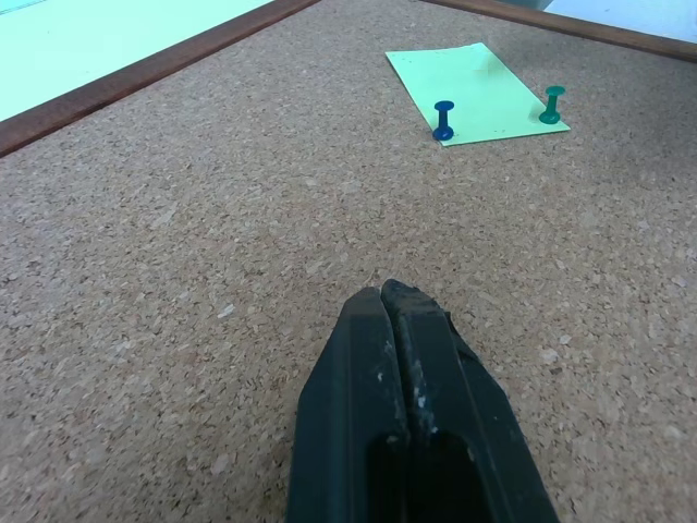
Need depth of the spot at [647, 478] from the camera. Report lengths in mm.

83 millimetres

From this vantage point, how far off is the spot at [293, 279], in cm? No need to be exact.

11 centimetres

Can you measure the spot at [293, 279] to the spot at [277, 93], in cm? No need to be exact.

10 centimetres

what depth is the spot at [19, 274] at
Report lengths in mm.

112 millimetres

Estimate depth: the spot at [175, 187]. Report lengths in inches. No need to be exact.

5 inches

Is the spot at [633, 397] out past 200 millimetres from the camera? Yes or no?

no

